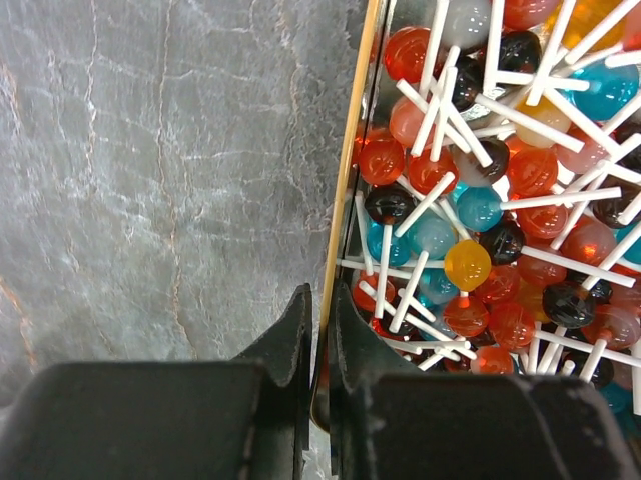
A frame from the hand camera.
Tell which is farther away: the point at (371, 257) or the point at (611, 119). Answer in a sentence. Measured from the camera, the farther of the point at (371, 257) and the point at (611, 119) is the point at (371, 257).
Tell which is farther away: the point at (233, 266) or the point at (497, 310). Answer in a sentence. Measured from the camera, the farther of the point at (233, 266) and the point at (497, 310) is the point at (233, 266).
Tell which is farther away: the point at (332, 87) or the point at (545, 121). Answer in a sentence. Measured from the camera, the farther of the point at (332, 87) and the point at (545, 121) is the point at (332, 87).
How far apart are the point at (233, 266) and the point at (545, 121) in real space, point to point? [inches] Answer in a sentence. The point at (233, 266) and the point at (545, 121) are 5.1 inches apart.
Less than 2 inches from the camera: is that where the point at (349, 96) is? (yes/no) no
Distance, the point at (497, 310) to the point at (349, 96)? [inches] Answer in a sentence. The direct distance between the point at (497, 310) and the point at (349, 96) works out to 3.4 inches.
